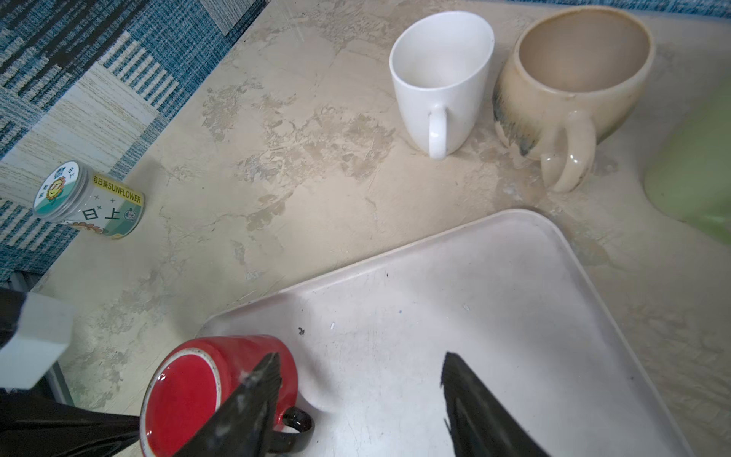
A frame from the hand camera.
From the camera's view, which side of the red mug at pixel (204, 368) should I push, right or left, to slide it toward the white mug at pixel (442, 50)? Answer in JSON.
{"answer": "left"}
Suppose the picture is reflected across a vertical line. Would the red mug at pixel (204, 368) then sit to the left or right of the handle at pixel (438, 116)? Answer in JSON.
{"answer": "right"}
